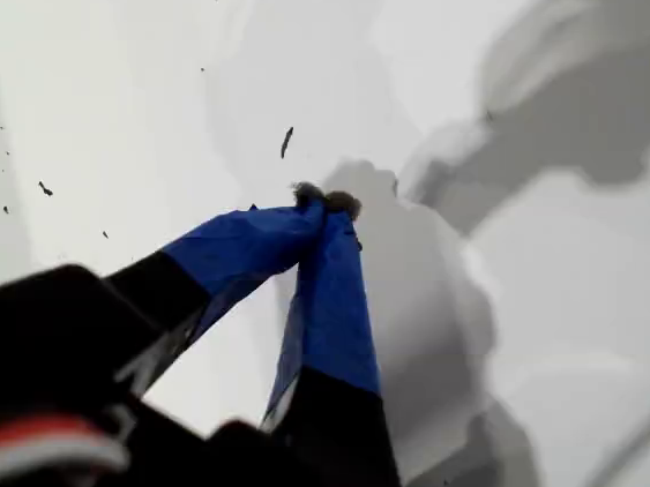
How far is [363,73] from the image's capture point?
19.2cm

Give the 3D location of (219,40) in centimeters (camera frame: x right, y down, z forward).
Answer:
(-4.0, -7.7, 21.4)

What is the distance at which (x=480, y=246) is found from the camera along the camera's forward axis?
0.183 m

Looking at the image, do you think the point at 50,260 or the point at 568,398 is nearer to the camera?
the point at 568,398

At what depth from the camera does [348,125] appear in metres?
0.197

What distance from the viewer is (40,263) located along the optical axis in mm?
271

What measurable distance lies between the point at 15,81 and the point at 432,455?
244 millimetres

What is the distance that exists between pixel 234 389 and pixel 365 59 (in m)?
0.138

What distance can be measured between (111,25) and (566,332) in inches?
8.24

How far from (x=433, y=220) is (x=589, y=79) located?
60 mm

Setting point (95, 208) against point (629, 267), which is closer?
point (629, 267)

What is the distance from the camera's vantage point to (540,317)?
0.178 m

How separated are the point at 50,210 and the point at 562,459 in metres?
0.235

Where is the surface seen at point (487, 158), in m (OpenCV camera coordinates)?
(0.051, -0.027, 0.179)

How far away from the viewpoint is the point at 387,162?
192 mm

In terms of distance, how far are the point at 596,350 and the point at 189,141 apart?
162mm

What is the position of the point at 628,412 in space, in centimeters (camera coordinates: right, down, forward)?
(8.9, 5.0, 17.1)

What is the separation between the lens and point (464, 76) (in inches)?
7.03

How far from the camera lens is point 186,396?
0.242 metres

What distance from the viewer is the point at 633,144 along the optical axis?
0.163m
